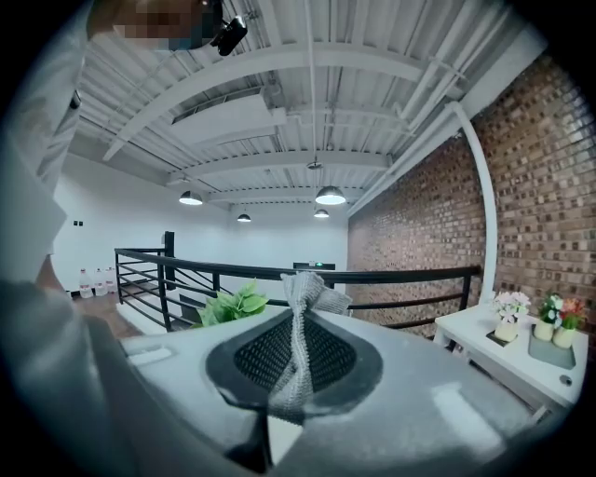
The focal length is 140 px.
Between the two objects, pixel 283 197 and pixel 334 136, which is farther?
pixel 283 197

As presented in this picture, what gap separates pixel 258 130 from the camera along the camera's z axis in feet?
5.45

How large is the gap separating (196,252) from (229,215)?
8.481 feet

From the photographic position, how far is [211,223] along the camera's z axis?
5241mm

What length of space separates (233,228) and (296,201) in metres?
3.27

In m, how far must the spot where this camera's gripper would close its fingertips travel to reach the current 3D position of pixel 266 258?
6.39

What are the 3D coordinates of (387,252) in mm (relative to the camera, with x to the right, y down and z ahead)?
(1937, 288, 2764)

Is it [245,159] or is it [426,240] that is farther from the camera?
[245,159]

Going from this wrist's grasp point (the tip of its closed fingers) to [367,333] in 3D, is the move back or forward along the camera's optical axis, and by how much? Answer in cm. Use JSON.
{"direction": "back", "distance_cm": 3.1}

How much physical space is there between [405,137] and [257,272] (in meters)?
3.06

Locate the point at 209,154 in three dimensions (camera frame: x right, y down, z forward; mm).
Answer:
(-1982, -1870, 2525)

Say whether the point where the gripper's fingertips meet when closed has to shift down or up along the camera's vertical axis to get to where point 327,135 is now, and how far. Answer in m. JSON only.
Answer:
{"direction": "up", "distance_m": 1.870}

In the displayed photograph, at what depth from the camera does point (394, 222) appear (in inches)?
99.11

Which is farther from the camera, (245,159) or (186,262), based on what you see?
(245,159)

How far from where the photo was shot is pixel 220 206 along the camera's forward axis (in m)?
5.68

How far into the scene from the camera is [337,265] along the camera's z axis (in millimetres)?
6091

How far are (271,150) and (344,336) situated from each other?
10.562ft

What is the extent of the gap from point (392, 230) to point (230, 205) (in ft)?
21.94

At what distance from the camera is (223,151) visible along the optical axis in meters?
2.51

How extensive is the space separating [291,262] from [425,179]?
5467 mm

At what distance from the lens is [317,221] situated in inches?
240.62

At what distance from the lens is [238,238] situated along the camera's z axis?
6368 millimetres

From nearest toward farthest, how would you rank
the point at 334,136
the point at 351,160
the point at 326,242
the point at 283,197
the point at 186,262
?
the point at 186,262
the point at 334,136
the point at 351,160
the point at 283,197
the point at 326,242

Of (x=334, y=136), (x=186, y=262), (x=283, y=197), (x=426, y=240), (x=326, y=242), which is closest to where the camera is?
(x=186, y=262)

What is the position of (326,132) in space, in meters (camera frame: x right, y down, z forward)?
(0.472, -1.818, 2.057)

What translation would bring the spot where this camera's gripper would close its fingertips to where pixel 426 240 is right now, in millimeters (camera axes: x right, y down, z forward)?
(1833, -24, 1493)

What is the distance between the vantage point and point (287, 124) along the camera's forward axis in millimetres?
1892
